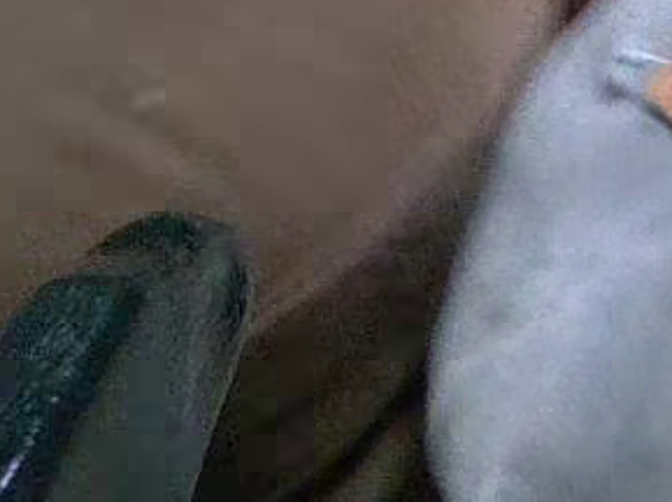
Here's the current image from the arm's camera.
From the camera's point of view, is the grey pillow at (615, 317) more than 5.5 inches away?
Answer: Yep
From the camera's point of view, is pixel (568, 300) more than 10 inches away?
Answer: Yep
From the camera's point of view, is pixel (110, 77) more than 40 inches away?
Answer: Nope
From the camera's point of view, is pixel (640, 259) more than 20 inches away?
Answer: Nope
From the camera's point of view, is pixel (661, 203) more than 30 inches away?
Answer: Nope
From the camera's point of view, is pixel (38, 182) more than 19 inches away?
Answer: Nope
